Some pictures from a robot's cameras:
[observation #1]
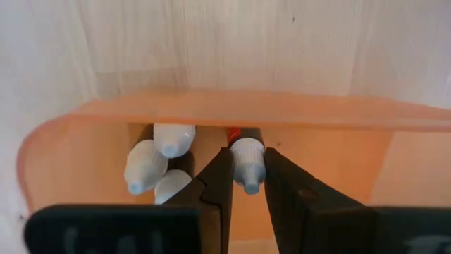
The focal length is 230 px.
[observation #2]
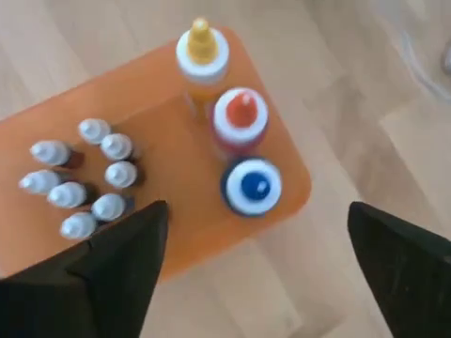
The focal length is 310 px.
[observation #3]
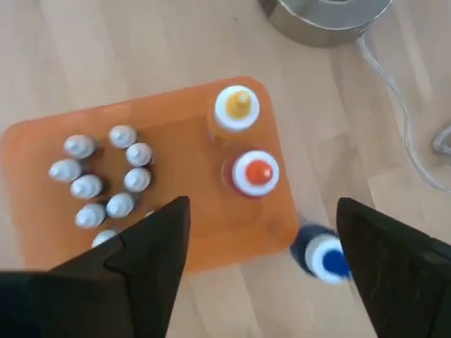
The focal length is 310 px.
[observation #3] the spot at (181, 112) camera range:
27.6cm.
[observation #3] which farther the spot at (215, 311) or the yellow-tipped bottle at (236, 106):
The spot at (215, 311).
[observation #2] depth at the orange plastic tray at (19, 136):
24.6cm.
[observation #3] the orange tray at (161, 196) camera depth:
27.3cm.
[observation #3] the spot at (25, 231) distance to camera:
26.3cm.
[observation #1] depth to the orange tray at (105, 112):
12.0cm.
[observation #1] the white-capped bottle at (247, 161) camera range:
9.4cm.
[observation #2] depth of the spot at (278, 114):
25.1cm.
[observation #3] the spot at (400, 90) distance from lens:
29.3cm.
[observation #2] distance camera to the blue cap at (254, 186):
14.6cm.
